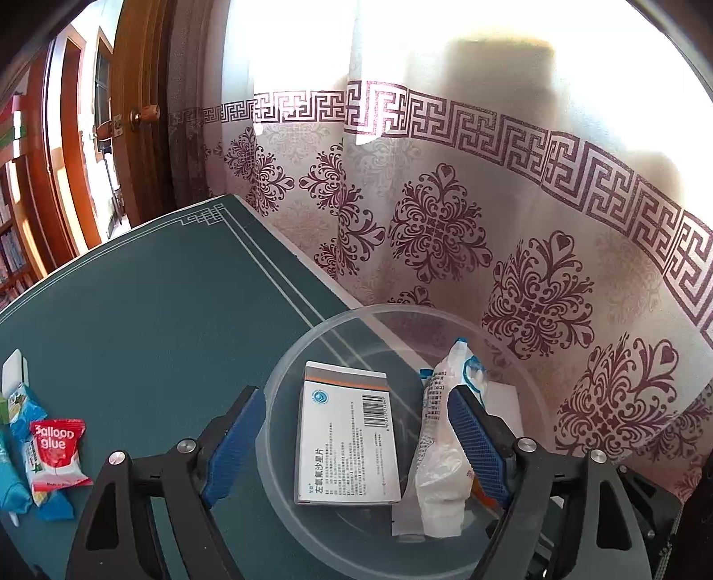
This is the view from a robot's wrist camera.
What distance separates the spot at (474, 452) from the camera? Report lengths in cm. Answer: 7.7
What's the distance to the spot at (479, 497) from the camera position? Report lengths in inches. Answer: 5.6
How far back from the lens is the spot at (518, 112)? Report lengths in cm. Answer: 16.8
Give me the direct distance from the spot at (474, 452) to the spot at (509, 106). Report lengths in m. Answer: 0.252
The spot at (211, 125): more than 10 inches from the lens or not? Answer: Yes.
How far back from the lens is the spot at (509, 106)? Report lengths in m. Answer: 0.172
